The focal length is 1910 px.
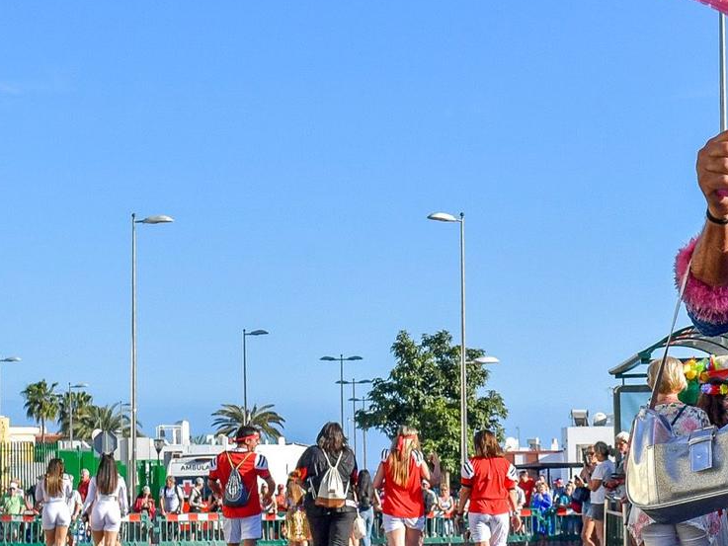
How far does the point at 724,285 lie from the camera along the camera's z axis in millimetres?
3930

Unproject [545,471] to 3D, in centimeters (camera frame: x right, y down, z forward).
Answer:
(596, 653, 6238)

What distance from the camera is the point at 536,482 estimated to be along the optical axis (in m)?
48.0

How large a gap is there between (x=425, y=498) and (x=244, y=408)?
50338 mm

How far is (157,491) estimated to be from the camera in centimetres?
5380

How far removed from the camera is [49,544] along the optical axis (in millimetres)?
26532

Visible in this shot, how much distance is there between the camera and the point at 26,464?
5589 centimetres

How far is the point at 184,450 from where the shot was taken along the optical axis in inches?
3085

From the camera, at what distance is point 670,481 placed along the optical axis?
3.70 metres

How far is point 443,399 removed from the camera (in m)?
76.0

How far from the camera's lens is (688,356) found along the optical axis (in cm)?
1671

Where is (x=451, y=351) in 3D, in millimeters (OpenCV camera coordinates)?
(3570, 3166, 77619)

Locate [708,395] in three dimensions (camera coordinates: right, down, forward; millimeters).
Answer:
(2328, 824, 12744)
